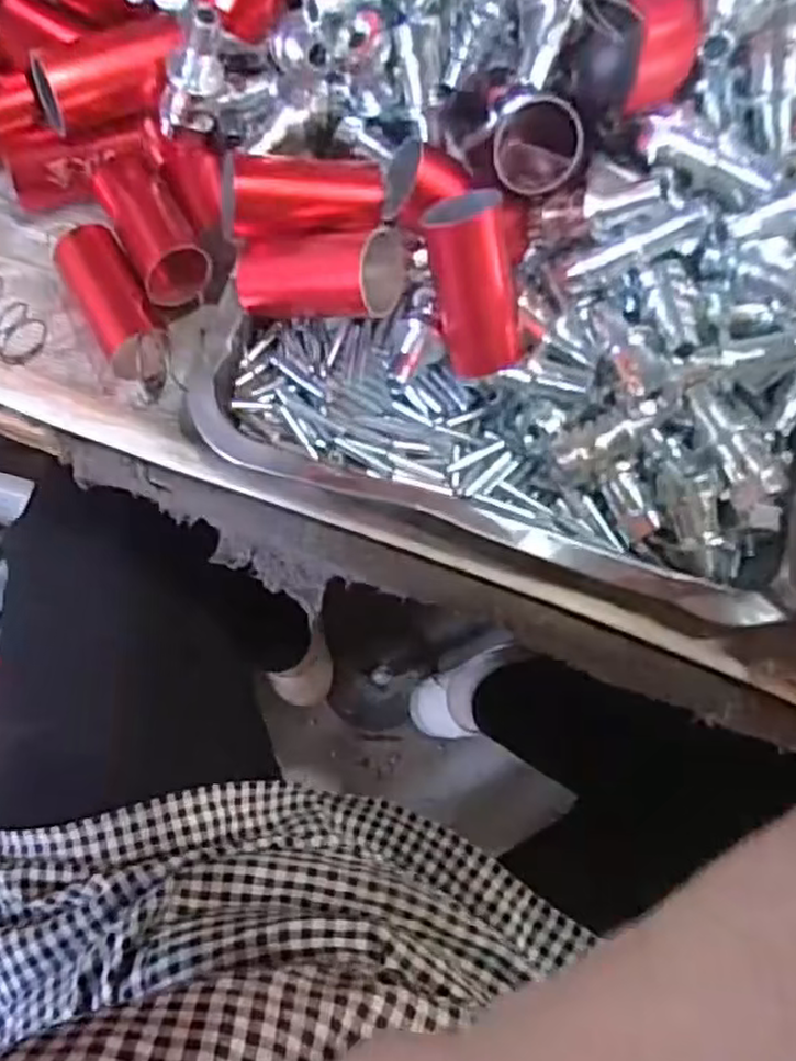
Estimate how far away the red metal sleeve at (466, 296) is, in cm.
30.1
